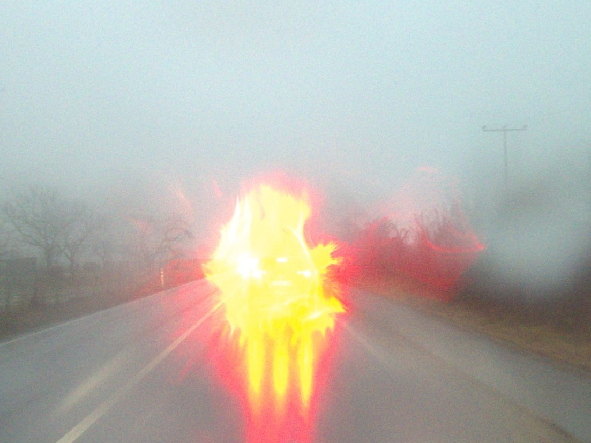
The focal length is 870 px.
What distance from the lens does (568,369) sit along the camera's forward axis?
1446 centimetres

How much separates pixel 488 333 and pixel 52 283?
19432 mm

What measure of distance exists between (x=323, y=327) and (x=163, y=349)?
860 cm

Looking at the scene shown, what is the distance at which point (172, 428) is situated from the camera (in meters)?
7.65

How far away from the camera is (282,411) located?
21415mm

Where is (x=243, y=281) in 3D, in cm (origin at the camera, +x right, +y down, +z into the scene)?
(-132, 144, 2180)

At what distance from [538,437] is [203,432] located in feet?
10.3

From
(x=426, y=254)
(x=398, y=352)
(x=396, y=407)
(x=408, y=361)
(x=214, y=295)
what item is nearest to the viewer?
(x=396, y=407)

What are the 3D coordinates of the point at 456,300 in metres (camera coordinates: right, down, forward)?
(5.88, 2.78, 31.60)

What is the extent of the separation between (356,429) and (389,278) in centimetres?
4149

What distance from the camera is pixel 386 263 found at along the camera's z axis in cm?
5093

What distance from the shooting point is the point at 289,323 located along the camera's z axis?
2173 cm

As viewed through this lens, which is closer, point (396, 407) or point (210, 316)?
point (396, 407)

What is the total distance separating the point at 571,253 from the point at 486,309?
186 inches

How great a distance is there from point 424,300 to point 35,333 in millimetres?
17796

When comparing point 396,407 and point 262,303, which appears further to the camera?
point 262,303

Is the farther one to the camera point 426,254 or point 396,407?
point 426,254

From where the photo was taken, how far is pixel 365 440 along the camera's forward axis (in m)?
7.20

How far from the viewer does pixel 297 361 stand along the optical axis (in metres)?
21.6

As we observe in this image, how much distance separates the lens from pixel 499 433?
308 inches

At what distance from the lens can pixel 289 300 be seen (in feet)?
71.3

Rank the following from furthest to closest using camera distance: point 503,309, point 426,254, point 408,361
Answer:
point 426,254 > point 503,309 > point 408,361

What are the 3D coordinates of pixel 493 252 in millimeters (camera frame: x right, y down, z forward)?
(6129, 913, 26727)
